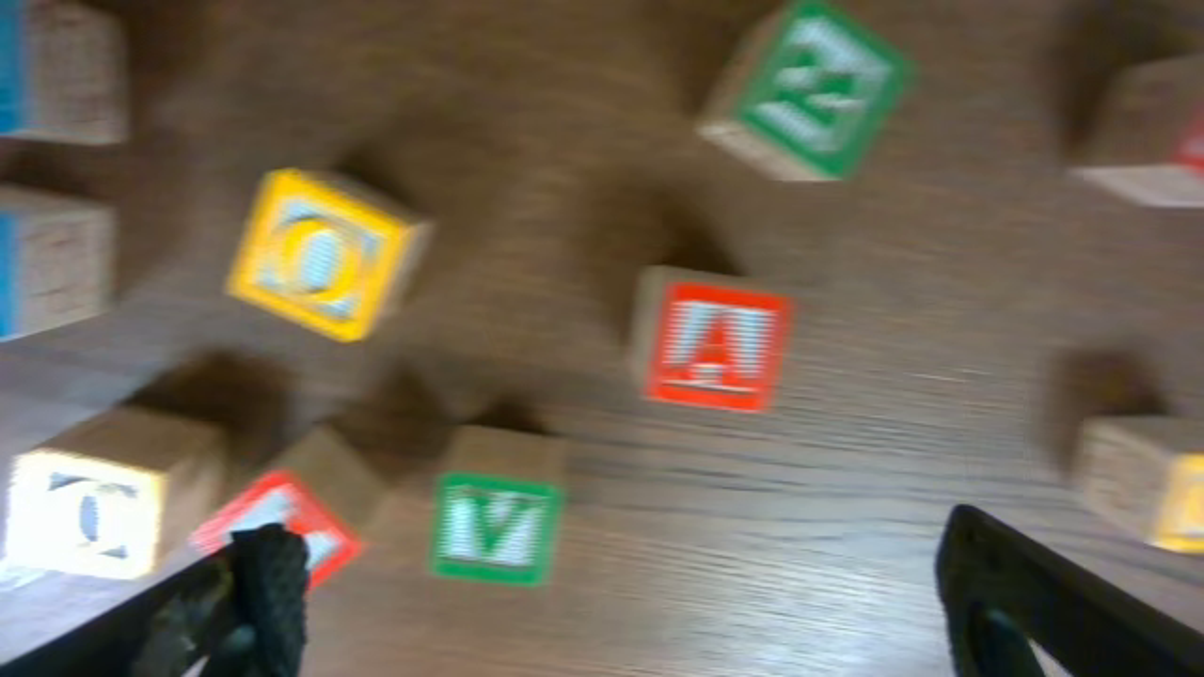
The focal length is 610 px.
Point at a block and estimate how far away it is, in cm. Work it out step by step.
Location: (115, 489)
Edges: (105, 575), (129, 406)
Apparent span = √((129 − 105)² + (575 − 406)²) = 171 px
Real span ≈ 4.4 cm
Distance = focal length × real span / apparent span = 610 × 4.4 / 171 = 15.7 cm
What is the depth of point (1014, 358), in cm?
19.0
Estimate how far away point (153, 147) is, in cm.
15.6
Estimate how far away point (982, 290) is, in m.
0.184
